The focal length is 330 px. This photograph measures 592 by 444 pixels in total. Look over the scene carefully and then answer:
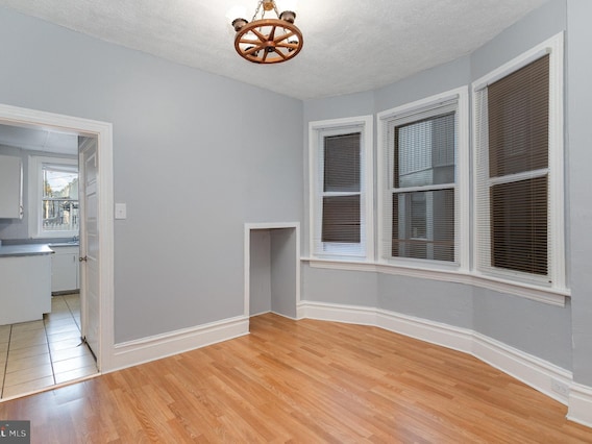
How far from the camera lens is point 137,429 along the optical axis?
2013 mm

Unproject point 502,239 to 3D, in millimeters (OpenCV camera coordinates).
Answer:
(1797, 149, 2849)

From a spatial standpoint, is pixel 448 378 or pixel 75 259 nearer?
pixel 448 378

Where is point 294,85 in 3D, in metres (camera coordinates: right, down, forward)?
(-0.02, -1.59, 3.81)

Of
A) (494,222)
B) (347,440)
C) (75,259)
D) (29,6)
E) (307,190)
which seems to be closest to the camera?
(347,440)

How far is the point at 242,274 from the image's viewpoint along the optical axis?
369cm

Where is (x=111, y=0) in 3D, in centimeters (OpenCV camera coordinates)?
(-130, -156, 227)

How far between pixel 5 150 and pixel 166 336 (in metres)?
4.98

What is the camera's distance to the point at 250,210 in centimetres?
378

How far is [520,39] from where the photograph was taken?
8.54ft

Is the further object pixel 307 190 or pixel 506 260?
pixel 307 190

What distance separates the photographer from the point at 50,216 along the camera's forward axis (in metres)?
6.08

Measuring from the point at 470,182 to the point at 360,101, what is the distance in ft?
5.49

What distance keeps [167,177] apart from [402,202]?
256 cm

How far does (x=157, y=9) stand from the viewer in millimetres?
2380

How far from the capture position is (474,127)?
3.09 metres

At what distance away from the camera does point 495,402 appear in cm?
231

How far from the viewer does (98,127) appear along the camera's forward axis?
2731mm

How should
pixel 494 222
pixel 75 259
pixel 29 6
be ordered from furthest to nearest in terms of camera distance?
1. pixel 75 259
2. pixel 494 222
3. pixel 29 6

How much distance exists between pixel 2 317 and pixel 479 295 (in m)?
5.55

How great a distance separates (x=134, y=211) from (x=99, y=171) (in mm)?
434

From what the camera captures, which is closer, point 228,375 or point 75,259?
point 228,375

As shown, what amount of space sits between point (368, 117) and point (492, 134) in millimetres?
1448
